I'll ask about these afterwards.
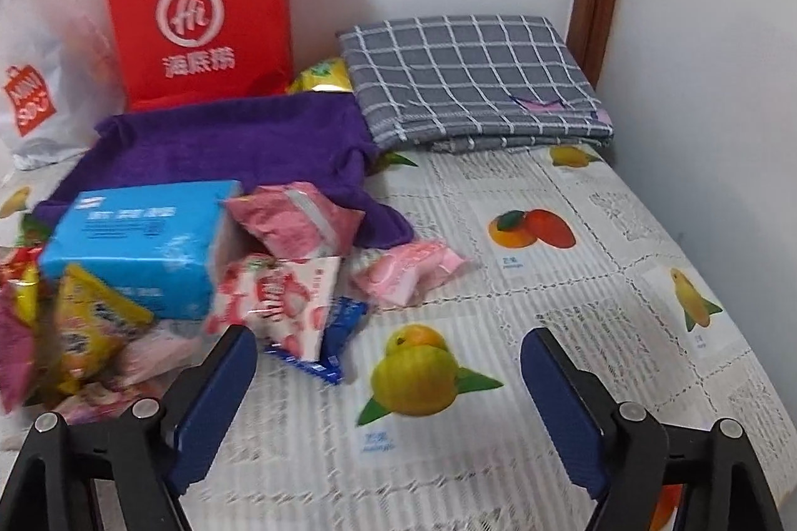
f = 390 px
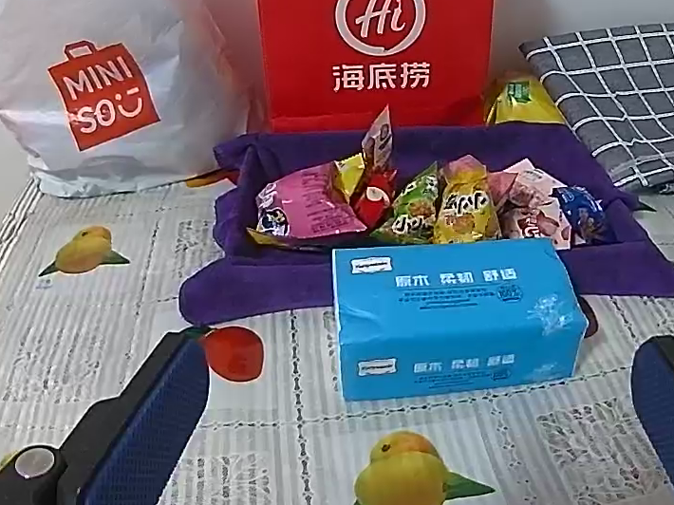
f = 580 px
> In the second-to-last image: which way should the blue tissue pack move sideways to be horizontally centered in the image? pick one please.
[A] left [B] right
[B] right
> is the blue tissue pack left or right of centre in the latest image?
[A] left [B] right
[B] right
